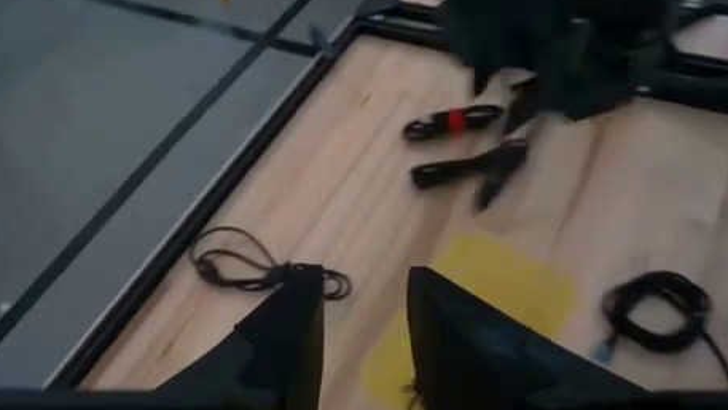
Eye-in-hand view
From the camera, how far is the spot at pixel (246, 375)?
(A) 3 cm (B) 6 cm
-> (B) 6 cm
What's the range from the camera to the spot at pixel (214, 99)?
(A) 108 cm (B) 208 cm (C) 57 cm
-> (B) 208 cm
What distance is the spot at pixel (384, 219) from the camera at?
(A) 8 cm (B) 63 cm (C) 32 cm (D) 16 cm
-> (B) 63 cm
